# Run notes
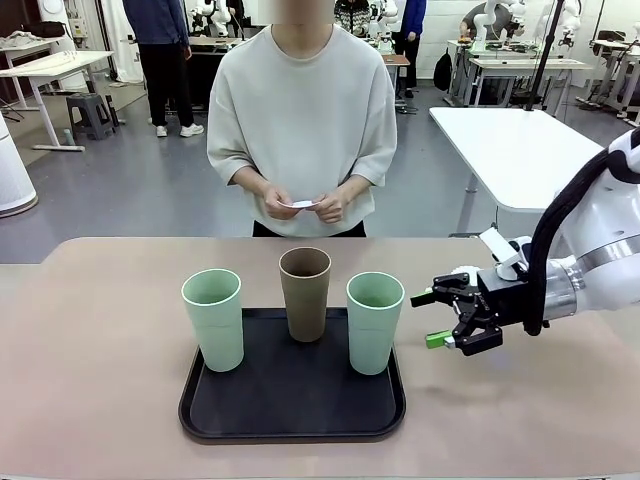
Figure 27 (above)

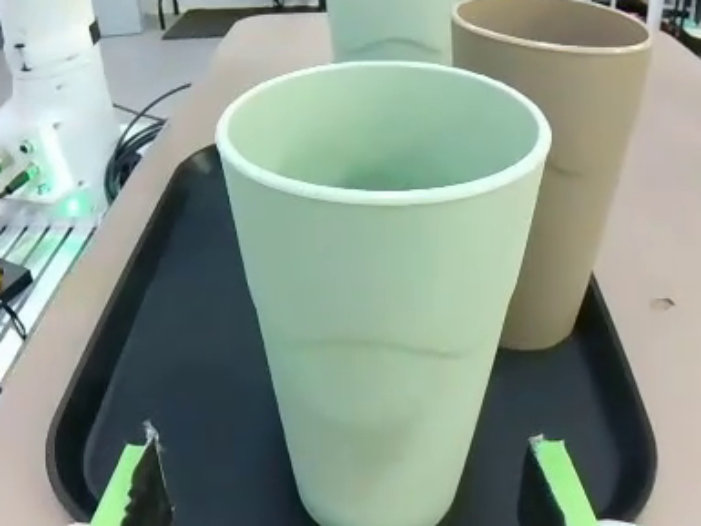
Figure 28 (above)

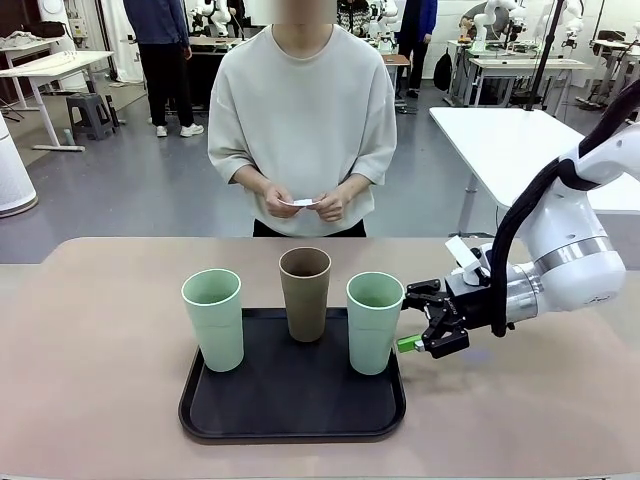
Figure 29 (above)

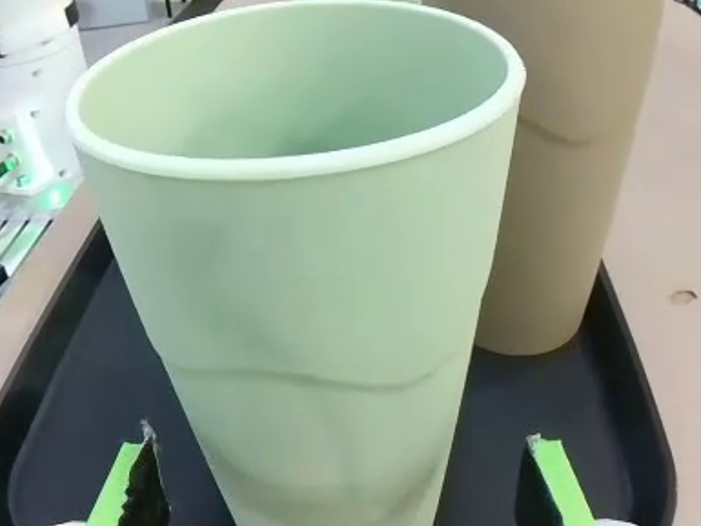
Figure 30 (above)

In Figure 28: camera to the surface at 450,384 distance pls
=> 7.1 in
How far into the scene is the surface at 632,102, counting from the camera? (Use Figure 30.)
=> 7.9 in
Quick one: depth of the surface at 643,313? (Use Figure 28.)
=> 13.6 in
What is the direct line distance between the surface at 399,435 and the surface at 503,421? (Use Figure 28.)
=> 4.5 in
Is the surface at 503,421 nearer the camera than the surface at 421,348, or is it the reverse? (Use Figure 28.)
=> the surface at 421,348
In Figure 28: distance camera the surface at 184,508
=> 9.9 in
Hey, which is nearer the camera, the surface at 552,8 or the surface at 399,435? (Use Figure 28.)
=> the surface at 399,435
